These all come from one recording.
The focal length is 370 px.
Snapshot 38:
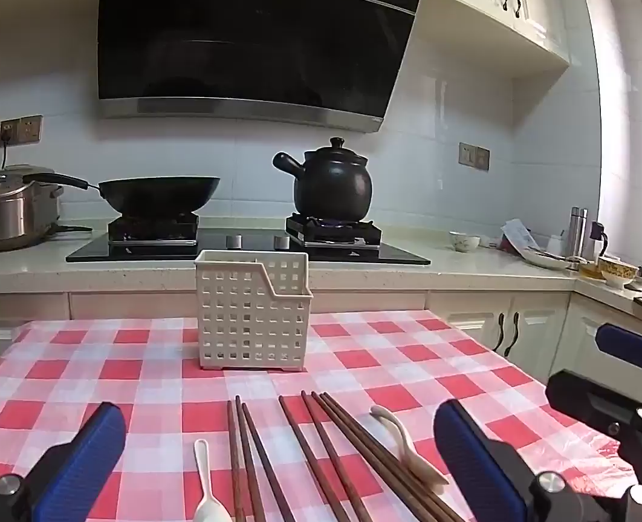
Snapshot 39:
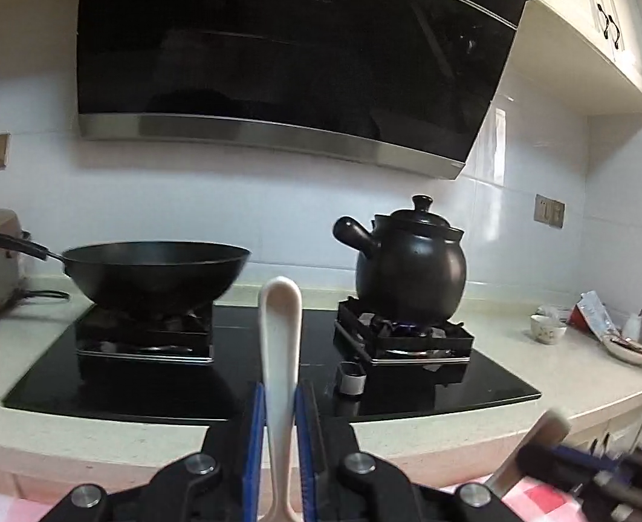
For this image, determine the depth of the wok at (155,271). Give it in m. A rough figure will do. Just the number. 0.44
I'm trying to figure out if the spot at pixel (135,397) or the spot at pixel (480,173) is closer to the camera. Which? spot at pixel (135,397)
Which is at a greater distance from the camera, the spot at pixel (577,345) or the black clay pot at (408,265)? spot at pixel (577,345)
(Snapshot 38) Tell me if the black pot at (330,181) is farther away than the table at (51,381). Yes.
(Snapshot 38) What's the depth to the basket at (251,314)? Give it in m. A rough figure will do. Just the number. 0.46
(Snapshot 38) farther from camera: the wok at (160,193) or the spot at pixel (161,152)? spot at pixel (161,152)
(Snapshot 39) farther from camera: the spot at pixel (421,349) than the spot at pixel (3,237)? Yes.
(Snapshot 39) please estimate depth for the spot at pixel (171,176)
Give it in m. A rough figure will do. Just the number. 0.80
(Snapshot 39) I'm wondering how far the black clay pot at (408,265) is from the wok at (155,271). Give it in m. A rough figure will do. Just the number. 0.39
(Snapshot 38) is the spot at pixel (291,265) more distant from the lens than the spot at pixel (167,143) No.
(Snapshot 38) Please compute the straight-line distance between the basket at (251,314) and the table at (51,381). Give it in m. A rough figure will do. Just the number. 0.28
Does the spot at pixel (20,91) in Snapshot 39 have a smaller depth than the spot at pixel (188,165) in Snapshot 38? Yes.
